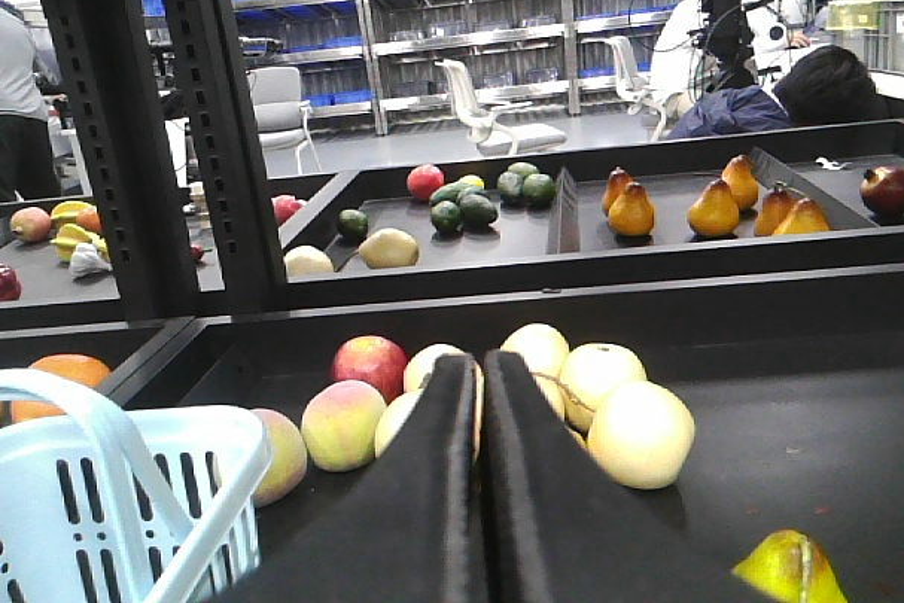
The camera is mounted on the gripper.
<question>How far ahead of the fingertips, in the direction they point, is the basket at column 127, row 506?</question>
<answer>About 5.8 inches along the axis.</answer>
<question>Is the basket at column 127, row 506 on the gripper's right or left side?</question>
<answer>Left, judging by the image.</answer>
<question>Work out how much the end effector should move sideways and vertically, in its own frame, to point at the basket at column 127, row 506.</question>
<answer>It's 5.7 inches to the left and 5.9 inches down.</answer>
